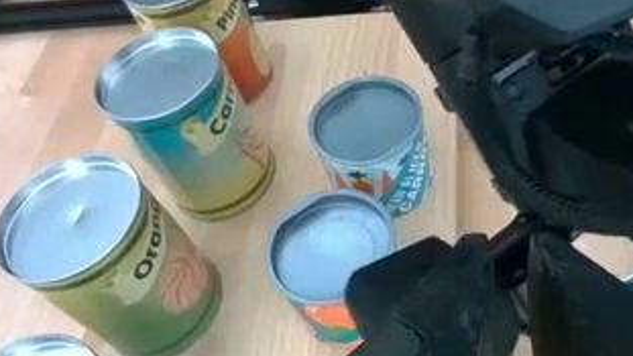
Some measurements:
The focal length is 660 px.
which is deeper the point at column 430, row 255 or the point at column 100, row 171 the point at column 100, row 171
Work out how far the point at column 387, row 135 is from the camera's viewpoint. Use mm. about 366 mm
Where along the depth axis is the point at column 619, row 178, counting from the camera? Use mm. about 157 mm
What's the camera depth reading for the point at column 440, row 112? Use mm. about 431 mm
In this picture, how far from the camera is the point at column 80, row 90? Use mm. about 600 mm
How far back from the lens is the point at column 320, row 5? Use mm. about 551 mm
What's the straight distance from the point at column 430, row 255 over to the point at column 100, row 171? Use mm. about 183 mm
